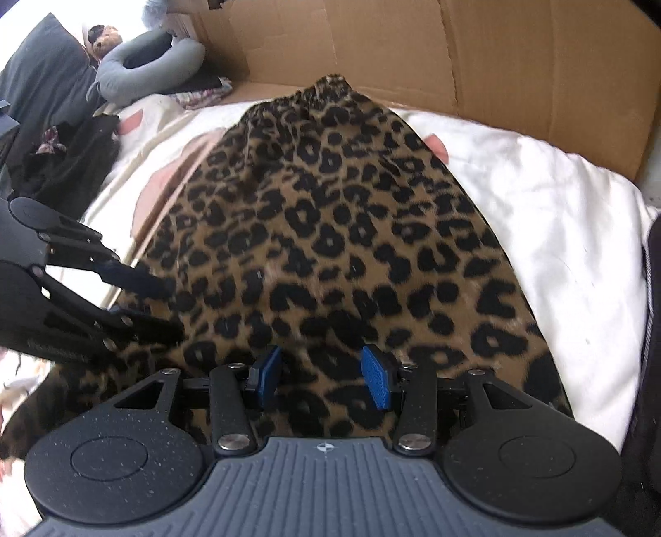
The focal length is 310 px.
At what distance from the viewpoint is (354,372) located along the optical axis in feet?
0.484

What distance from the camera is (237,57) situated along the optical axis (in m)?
0.525

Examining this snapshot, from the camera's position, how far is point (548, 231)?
0.171 metres

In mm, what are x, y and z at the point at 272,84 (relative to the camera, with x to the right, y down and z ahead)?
(-117, -397, 523)

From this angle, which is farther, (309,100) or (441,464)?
(309,100)

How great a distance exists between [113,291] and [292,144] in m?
0.208

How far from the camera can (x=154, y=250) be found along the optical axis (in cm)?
22.7

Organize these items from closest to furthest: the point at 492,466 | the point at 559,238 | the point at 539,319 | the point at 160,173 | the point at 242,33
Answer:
the point at 492,466 → the point at 539,319 → the point at 559,238 → the point at 160,173 → the point at 242,33

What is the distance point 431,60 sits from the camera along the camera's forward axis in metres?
0.272

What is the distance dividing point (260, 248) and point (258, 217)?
0.034 metres

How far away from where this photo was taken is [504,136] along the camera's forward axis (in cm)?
23.7

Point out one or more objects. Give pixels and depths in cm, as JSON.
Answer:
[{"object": "cardboard sheet", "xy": [517, 54], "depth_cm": 19.1}]

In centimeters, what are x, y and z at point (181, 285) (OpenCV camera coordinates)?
(-10.4, 0.2, 19.7)

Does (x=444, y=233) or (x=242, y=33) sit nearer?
(x=444, y=233)

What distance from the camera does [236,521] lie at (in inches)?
1.41

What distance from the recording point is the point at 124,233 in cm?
28.0

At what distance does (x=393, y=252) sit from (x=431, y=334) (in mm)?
52

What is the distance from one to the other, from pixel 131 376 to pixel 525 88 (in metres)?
0.408
